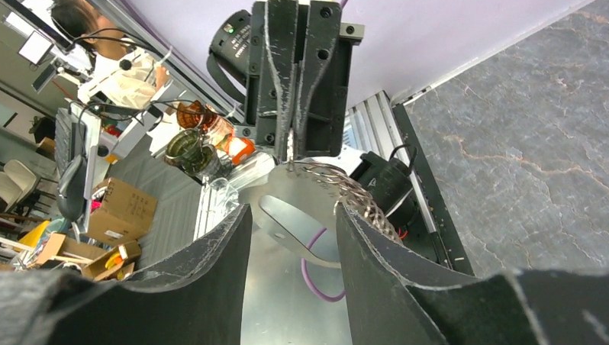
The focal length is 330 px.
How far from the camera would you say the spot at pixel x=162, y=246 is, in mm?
around 2539 mm
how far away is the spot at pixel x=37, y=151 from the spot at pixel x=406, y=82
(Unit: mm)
around 5613 mm
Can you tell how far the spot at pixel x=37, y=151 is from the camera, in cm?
around 460.1 cm
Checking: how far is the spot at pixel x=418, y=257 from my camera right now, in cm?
around 8.8 cm
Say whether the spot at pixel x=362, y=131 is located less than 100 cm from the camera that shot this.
yes
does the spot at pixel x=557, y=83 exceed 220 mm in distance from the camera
yes
